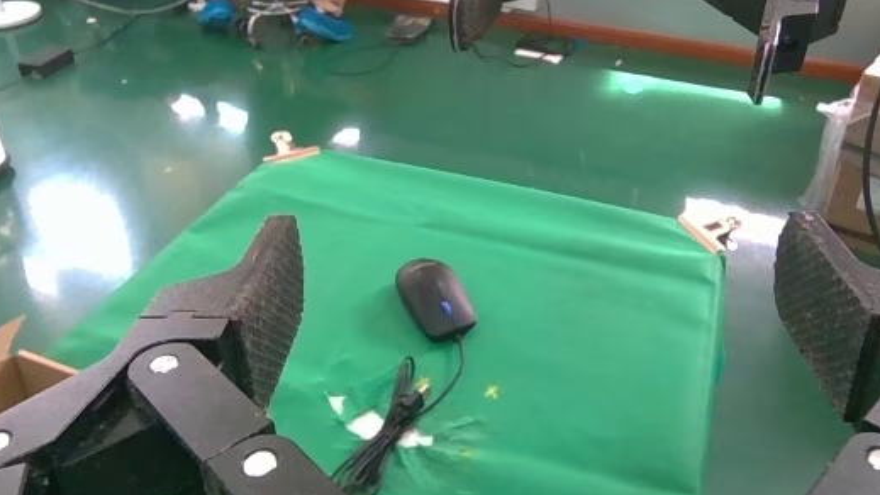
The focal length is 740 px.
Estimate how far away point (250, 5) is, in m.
3.700
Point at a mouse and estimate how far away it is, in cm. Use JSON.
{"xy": [431, 285], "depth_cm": 72.2}
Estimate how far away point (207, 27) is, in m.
3.674
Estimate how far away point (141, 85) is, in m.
3.126
